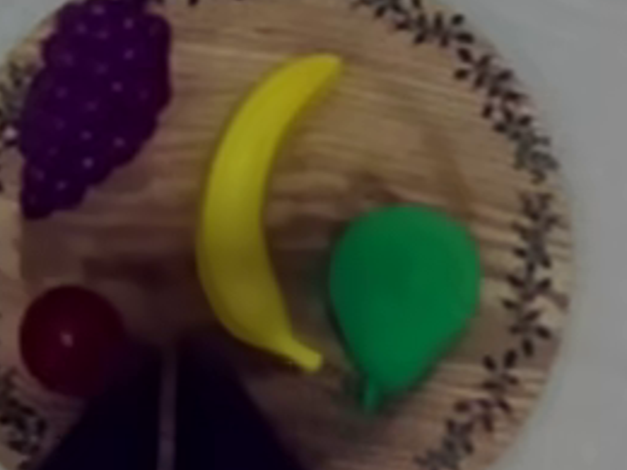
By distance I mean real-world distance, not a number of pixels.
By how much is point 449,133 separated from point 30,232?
0.21 metres

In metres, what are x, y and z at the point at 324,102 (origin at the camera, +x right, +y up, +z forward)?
(0.005, 0.064, 0.452)

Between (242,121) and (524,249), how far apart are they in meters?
0.14

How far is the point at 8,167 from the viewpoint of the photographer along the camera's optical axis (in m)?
0.44

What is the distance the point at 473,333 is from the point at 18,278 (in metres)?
0.22

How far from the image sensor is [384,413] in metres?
0.42

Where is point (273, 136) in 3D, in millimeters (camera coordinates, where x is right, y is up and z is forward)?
(-18, 44, 417)

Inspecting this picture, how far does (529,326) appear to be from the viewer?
0.43 meters

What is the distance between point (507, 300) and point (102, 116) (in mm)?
203

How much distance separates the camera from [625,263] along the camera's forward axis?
17.45 inches

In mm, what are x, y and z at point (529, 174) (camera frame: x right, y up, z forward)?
(103, 28, 439)

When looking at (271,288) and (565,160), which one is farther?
(565,160)

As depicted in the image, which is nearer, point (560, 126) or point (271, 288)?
point (271, 288)

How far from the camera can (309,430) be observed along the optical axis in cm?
42.4

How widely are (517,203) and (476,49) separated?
7.9 centimetres

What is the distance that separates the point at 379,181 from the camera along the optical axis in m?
0.45

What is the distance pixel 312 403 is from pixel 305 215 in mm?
88

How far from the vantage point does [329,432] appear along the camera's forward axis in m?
0.42

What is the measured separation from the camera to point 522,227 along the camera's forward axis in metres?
0.43

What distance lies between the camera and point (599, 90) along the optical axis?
0.46 metres

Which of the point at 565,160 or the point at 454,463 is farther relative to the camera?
the point at 565,160
